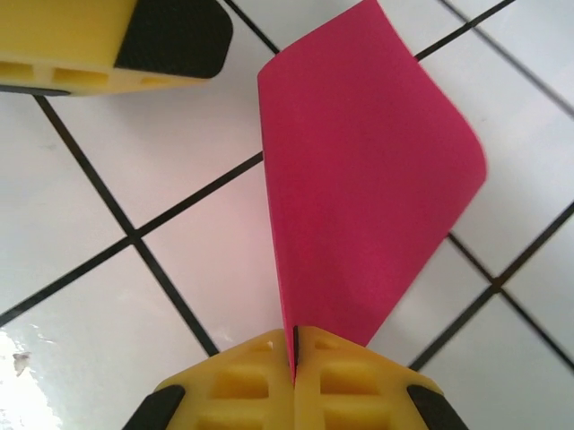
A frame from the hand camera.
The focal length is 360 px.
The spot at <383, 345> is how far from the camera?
~0.13 m
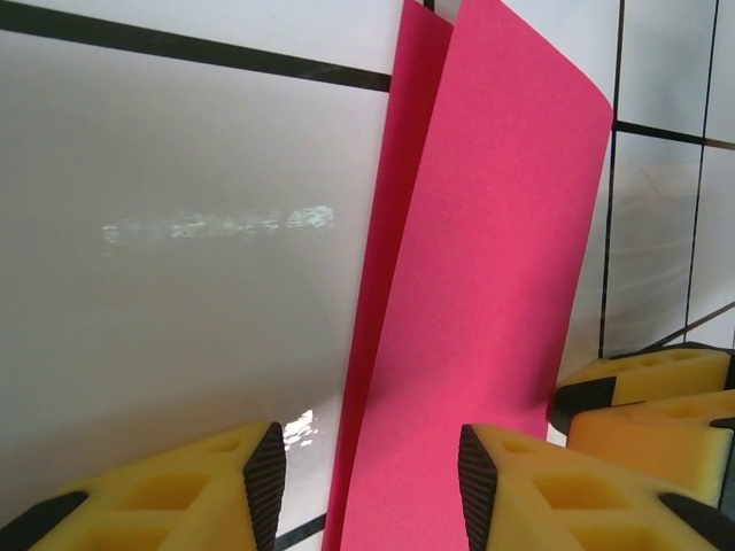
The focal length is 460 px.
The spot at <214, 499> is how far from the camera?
~0.06 m
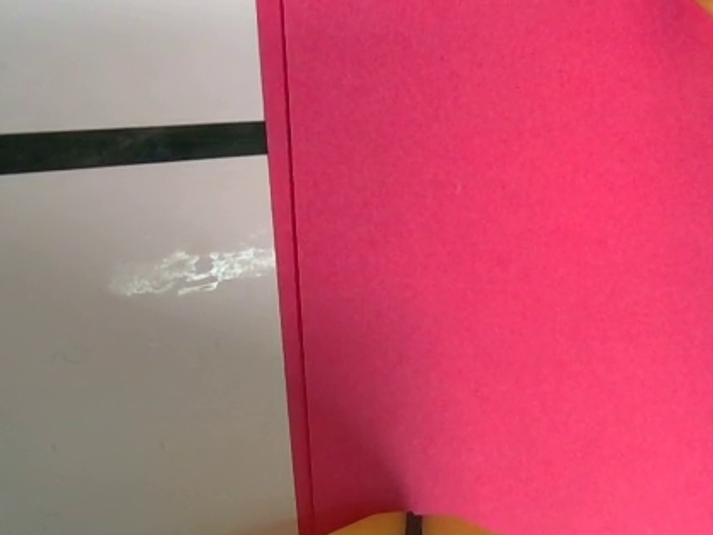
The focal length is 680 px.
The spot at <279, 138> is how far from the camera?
~0.09 m
